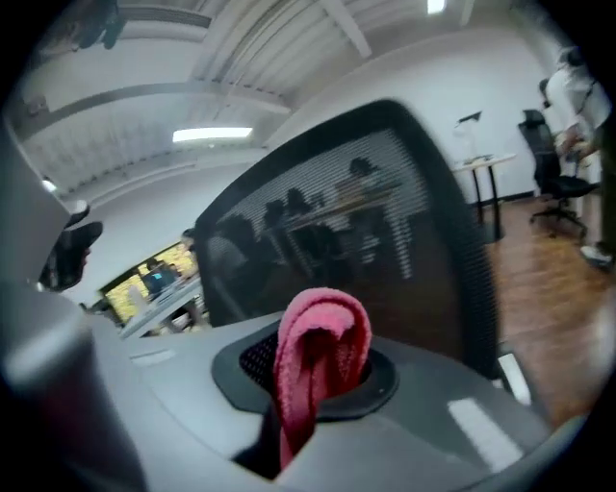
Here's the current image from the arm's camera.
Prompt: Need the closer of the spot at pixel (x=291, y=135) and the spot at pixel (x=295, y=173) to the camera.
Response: the spot at pixel (x=295, y=173)

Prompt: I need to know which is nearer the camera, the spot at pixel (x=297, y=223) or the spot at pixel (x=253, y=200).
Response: That would be the spot at pixel (x=297, y=223).

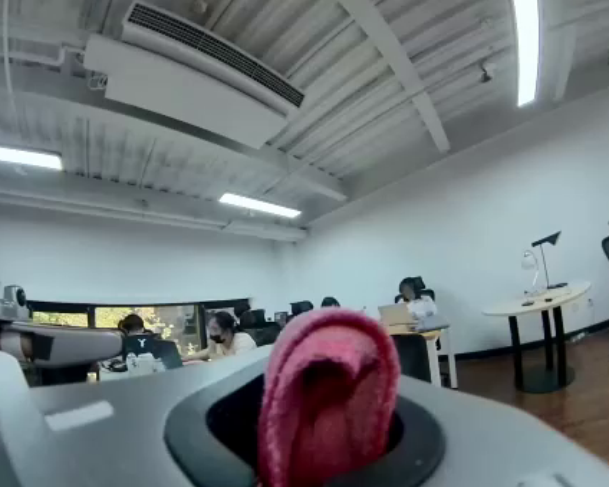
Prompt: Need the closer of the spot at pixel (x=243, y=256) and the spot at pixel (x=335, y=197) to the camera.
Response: the spot at pixel (x=335, y=197)

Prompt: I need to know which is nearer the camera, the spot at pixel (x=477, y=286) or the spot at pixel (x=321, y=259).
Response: That would be the spot at pixel (x=477, y=286).

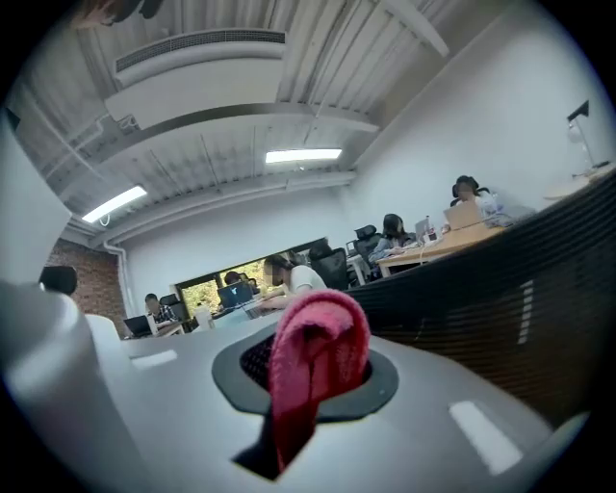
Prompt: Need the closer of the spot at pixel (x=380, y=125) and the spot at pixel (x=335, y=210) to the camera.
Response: the spot at pixel (x=380, y=125)

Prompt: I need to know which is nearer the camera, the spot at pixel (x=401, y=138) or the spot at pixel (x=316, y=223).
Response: That would be the spot at pixel (x=401, y=138).

